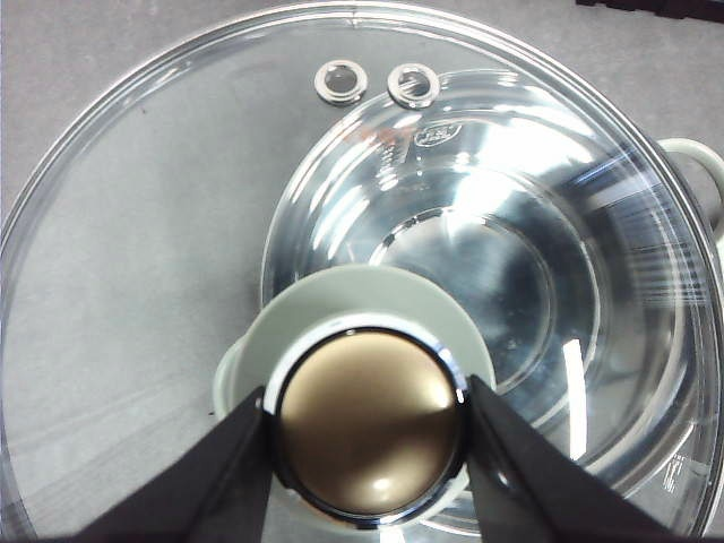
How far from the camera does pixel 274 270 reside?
28.9 cm

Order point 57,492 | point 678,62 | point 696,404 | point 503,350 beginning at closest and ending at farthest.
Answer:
point 696,404 < point 503,350 < point 57,492 < point 678,62

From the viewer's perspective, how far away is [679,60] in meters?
0.444

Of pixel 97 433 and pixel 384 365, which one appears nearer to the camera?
pixel 384 365

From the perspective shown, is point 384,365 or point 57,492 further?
point 57,492

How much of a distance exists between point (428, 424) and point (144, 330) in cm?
34.5

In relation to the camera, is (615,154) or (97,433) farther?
(97,433)

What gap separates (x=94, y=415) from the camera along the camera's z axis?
38.4cm

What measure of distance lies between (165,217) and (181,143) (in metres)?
0.063

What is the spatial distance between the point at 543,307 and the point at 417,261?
85mm

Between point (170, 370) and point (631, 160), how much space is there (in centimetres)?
34.3

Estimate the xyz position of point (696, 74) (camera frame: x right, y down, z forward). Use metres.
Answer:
(0.274, -0.169, 0.442)

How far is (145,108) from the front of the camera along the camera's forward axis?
16.8 centimetres

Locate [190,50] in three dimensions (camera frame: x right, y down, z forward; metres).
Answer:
(-0.058, -0.069, 0.161)

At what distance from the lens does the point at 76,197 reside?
0.409 metres

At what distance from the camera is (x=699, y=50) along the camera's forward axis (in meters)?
0.447

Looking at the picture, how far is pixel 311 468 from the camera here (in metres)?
0.104

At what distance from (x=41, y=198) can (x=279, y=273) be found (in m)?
0.138

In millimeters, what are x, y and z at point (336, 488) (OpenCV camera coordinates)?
(-8, 44, 105)

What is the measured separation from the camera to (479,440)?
0.322 feet

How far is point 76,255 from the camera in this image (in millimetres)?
402

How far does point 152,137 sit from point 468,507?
360 mm

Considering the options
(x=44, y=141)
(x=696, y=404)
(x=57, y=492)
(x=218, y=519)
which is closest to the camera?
(x=218, y=519)
